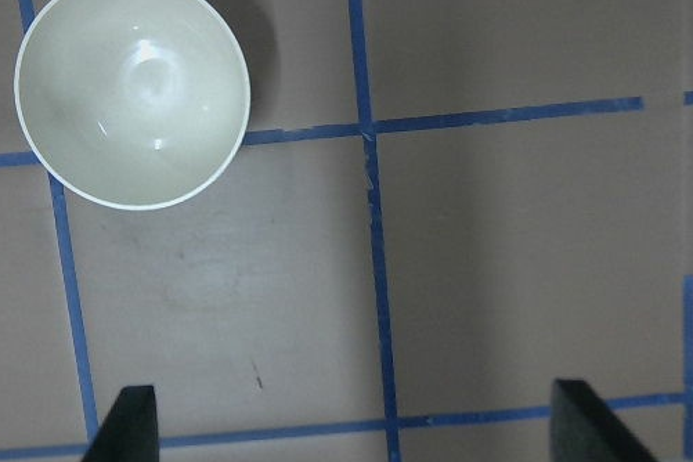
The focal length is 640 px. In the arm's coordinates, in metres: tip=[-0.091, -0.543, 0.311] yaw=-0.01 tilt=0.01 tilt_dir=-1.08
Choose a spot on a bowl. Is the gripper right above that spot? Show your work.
Bowl: at (132, 80)
Spot straight below the gripper: (316, 187)
Error right in the picture ≈ -0.135 m
Error up in the picture ≈ 0.084 m
Picture right, in the arm's axes = (cos(yaw), sin(yaw)) = (cos(-0.01), sin(-0.01)) = (1.000, -0.010)
Picture up, in the arm's axes = (-sin(yaw), cos(yaw)) = (0.010, 1.000)
Move = error right × picture right + error up × picture up = -0.135 × (1.000, -0.010) + 0.084 × (0.010, 1.000) = (-0.134, 0.085) m
Target = tip + move = (-0.091, -0.543) + (-0.134, 0.085) = (-0.225, -0.458) m
Distance to move = √((-0.134)² + 0.085²) = 0.159 m
Lined up (within 0.02 m)? 0.159 ≥ 0.02, so no
